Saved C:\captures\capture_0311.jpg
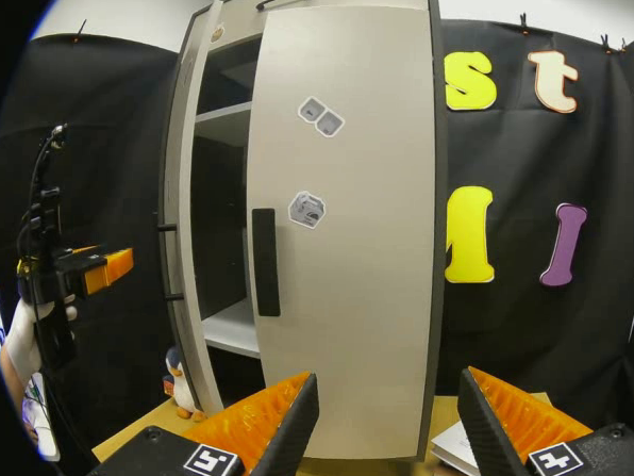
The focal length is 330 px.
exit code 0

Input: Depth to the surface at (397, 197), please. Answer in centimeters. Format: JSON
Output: {"estimate_cm": 39.8}
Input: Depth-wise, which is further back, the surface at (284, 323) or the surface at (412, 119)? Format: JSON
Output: {"estimate": "surface at (284, 323)"}
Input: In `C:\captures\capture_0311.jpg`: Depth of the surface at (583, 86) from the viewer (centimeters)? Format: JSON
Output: {"estimate_cm": 65.8}
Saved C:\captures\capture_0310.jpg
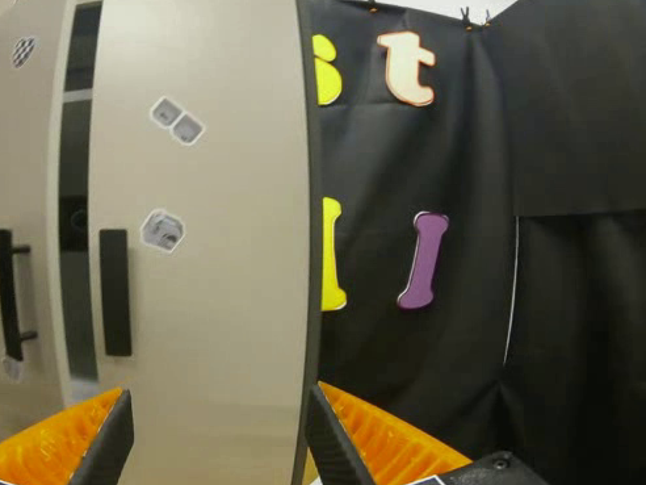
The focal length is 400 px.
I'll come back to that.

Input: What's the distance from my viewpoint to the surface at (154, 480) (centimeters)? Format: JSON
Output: {"estimate_cm": 42.0}
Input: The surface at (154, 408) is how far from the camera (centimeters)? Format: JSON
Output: {"estimate_cm": 41.2}
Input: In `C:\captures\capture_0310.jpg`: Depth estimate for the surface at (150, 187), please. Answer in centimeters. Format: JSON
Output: {"estimate_cm": 39.7}
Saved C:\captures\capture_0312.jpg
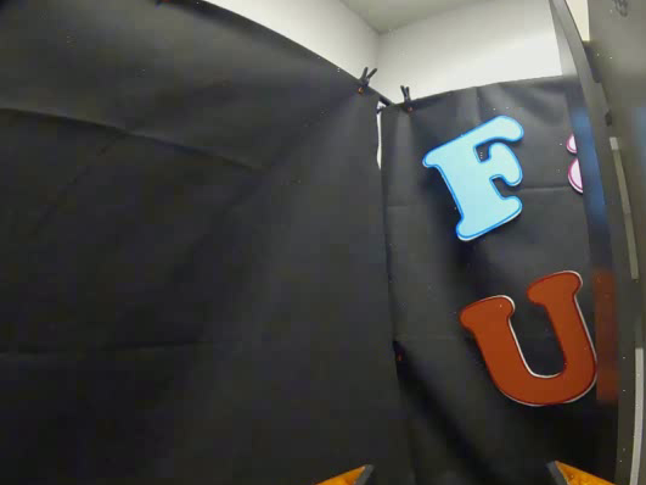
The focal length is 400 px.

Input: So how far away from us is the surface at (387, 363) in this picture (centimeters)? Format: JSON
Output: {"estimate_cm": 87.6}
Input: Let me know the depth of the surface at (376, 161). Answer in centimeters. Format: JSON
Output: {"estimate_cm": 99.8}
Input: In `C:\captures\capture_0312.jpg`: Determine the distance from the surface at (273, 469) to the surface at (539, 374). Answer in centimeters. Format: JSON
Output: {"estimate_cm": 62.6}
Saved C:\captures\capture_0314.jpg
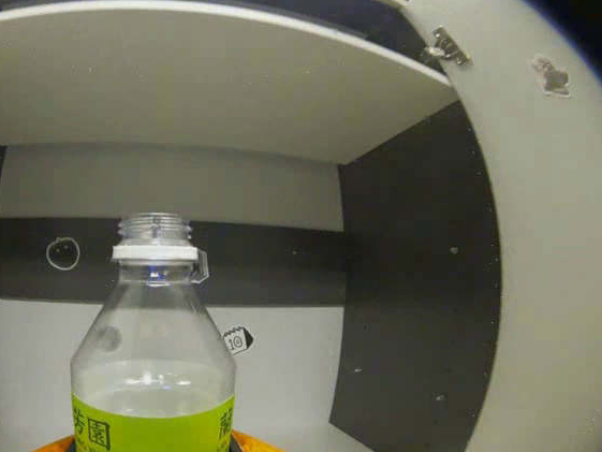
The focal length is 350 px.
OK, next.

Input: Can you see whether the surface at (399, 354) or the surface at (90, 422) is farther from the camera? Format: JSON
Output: {"estimate": "surface at (399, 354)"}
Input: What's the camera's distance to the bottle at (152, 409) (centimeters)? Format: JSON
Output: {"estimate_cm": 7.4}
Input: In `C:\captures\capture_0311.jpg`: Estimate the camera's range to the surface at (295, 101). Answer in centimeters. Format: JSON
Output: {"estimate_cm": 42.4}
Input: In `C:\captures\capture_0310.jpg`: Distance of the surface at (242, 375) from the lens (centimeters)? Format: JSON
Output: {"estimate_cm": 43.8}
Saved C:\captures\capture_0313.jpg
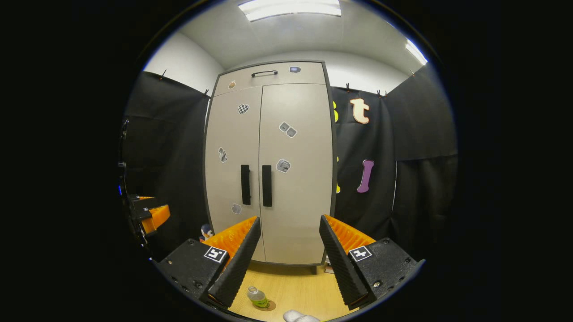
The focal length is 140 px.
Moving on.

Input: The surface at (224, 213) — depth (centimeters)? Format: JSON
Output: {"estimate_cm": 49.4}
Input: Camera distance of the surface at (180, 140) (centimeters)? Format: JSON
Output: {"estimate_cm": 88.6}
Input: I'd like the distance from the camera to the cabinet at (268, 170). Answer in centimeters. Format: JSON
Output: {"estimate_cm": 43.3}
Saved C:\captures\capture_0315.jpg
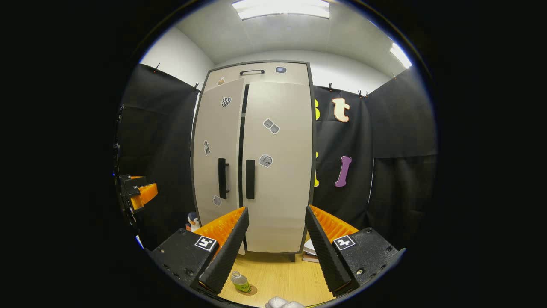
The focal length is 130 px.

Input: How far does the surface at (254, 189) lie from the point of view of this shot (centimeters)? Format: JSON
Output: {"estimate_cm": 45.5}
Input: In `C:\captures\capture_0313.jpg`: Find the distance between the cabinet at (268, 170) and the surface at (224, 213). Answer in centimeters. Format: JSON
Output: {"estimate_cm": 29.3}
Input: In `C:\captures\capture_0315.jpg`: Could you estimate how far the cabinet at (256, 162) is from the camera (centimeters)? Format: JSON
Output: {"estimate_cm": 45.0}
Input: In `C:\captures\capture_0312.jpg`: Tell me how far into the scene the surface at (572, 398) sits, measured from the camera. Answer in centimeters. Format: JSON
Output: {"estimate_cm": 67.7}
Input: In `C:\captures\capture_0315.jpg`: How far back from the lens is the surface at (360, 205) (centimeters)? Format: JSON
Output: {"estimate_cm": 99.0}
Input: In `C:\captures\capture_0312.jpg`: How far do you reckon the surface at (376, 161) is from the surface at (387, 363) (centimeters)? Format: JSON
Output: {"estimate_cm": 57.0}
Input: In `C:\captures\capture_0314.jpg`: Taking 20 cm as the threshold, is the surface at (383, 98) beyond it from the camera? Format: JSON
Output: {"estimate": true}
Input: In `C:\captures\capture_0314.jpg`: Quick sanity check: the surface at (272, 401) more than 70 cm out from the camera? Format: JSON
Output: {"estimate": false}
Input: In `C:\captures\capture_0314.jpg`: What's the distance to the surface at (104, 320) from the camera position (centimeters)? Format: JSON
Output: {"estimate_cm": 8.9}
